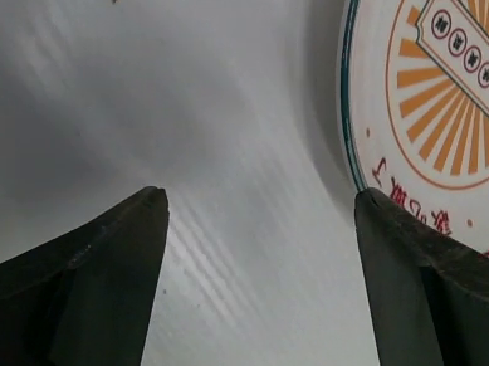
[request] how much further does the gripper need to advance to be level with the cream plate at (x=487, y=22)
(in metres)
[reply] Only counting the approach direction, the cream plate is forward of the fingertip plane by 0.109 m.
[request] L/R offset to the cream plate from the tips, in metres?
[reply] For the fingers to line up with the cream plate, the hand should shift 0.104 m right.
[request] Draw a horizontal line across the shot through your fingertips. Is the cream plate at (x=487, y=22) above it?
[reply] Yes.
